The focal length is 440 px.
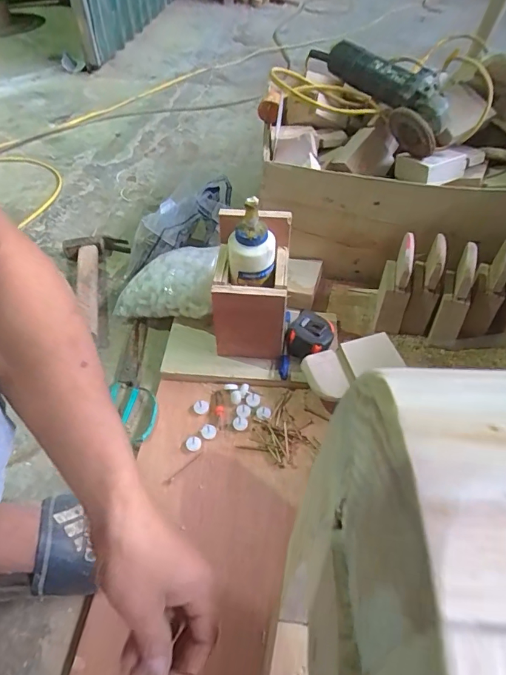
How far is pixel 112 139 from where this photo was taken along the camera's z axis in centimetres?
122.2

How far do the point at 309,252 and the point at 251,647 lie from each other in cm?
57.5

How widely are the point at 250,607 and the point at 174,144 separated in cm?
109.8

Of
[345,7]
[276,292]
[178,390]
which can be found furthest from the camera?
[345,7]

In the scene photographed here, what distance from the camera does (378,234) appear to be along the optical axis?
2.321ft

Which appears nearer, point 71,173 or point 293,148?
point 293,148

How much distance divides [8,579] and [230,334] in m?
0.378

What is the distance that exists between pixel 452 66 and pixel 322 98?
218mm

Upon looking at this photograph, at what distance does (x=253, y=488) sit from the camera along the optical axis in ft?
1.810

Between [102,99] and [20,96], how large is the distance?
0.304 metres

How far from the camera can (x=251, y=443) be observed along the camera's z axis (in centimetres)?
58.3

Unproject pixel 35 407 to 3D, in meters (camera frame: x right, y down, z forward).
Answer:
(-0.166, 0.053, 0.336)

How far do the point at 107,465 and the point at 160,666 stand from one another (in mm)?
149

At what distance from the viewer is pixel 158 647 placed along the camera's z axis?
1.024ft

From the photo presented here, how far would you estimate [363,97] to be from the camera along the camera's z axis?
0.781 m

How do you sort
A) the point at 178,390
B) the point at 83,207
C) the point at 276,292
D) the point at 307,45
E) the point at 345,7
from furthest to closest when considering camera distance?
1. the point at 345,7
2. the point at 307,45
3. the point at 83,207
4. the point at 178,390
5. the point at 276,292

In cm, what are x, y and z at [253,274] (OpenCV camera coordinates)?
(0.1, -8.1, 56.9)

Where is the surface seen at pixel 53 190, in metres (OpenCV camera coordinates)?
(-0.468, -0.344, 1.028)

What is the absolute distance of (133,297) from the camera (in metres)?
0.719

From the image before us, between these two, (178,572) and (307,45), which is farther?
(307,45)

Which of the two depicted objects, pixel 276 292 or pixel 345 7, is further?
pixel 345 7

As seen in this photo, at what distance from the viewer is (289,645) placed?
0.272 meters

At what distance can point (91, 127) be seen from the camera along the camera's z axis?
119.8 centimetres
